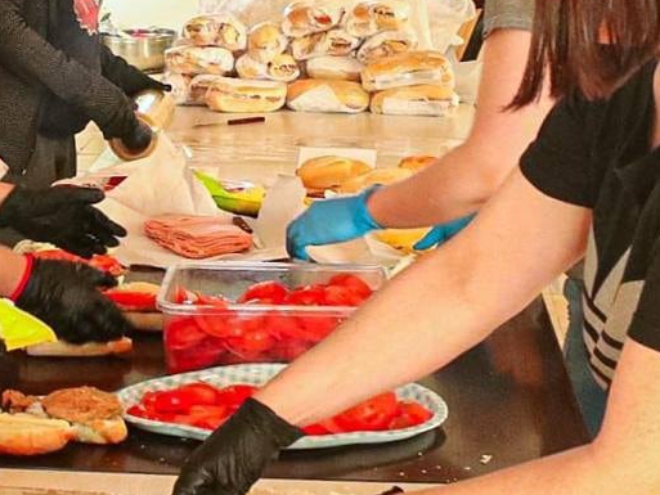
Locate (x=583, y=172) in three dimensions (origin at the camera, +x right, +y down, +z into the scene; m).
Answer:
(0.26, -0.08, 1.58)

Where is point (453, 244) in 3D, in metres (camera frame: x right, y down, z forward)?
(0.13, 0.00, 1.68)

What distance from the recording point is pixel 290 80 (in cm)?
448

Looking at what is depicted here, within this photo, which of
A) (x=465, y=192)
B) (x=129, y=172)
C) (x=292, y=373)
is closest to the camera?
(x=292, y=373)

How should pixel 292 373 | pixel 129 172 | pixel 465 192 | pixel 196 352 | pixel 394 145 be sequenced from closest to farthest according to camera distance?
pixel 292 373
pixel 196 352
pixel 465 192
pixel 129 172
pixel 394 145

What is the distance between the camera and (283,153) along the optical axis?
3791 mm

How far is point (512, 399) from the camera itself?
1.99m

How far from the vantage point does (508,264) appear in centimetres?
166

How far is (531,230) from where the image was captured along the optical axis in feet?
5.39

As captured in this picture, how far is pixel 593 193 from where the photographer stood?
1.59 meters

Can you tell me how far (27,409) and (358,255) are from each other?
1.01m

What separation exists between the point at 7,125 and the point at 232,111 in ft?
3.38

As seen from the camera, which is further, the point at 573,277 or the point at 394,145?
the point at 394,145

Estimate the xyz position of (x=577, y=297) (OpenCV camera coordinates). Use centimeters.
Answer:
(41, 8, 263)

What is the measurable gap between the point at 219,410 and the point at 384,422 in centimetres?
20

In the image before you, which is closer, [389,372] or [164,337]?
[389,372]

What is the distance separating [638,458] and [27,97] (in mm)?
2432

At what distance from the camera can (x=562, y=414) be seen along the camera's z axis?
193 cm

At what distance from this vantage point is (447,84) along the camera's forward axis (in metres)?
4.38

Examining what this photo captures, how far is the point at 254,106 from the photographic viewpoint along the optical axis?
4.36 meters

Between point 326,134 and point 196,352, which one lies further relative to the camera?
point 326,134

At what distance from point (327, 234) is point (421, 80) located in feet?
6.11

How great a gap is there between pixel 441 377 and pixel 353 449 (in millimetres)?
285
